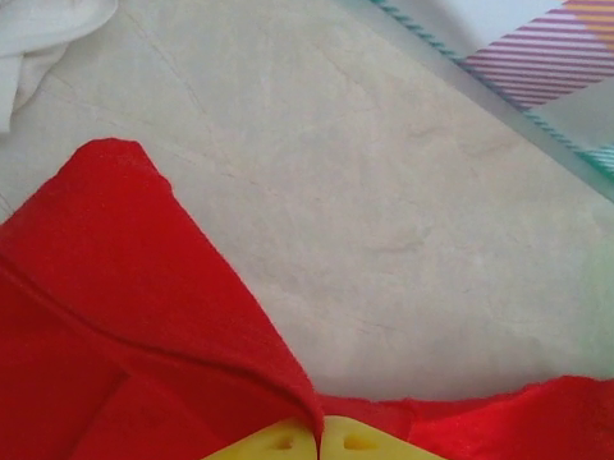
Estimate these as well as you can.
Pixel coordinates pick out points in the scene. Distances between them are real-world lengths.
**What's the length of the vector from the point at [434, 138] to the point at [35, 146]?**
0.262 m.

**Range to the point at [434, 138]?**
0.375 m.

**The point at [35, 146] vs the point at [320, 459], which is nearer the lens?**
The point at [320, 459].

**Need the closer of the point at [125, 37] and the point at [271, 18] to the camera.**
The point at [125, 37].

